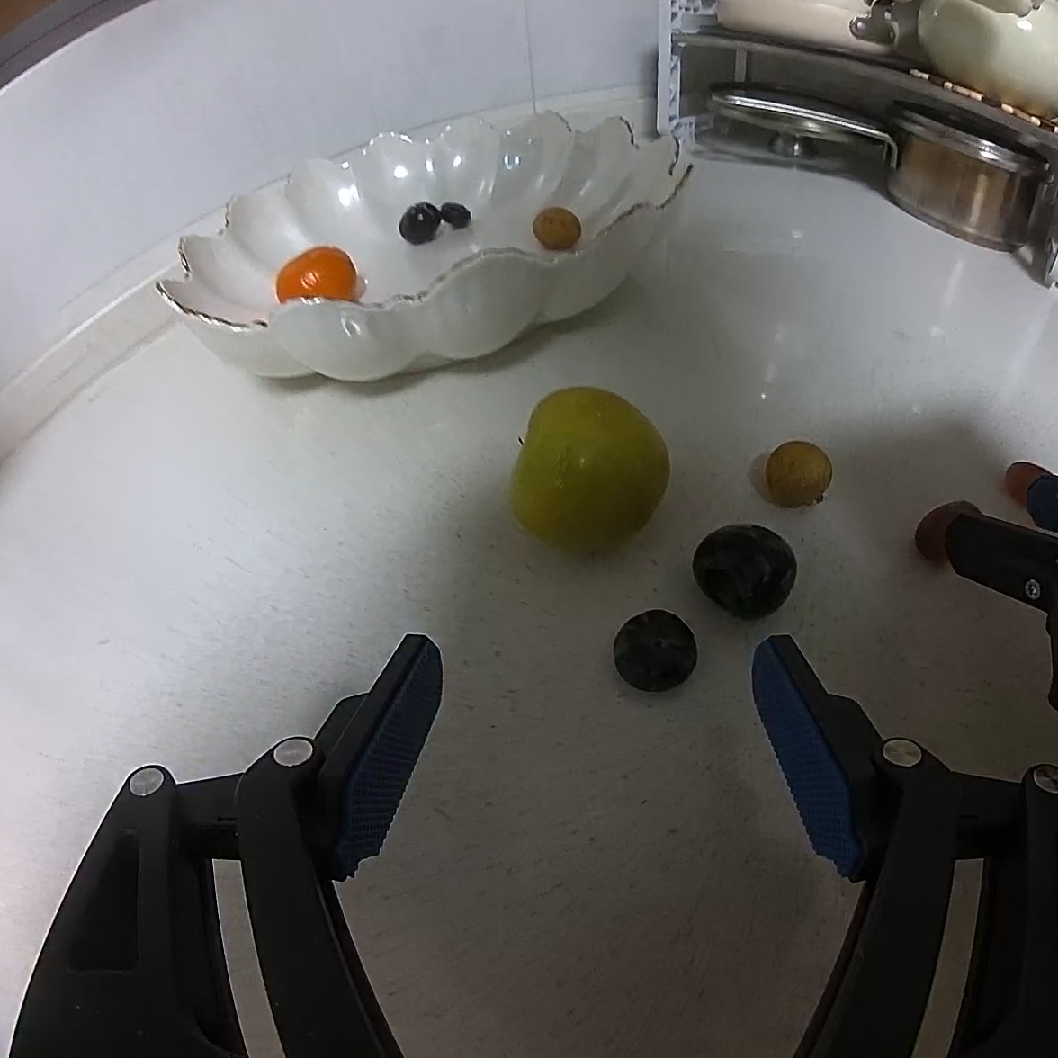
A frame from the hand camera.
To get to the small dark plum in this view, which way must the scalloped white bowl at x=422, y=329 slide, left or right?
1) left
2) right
2) right

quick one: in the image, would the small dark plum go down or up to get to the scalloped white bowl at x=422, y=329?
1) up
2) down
1) up

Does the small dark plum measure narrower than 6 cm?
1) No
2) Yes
2) Yes

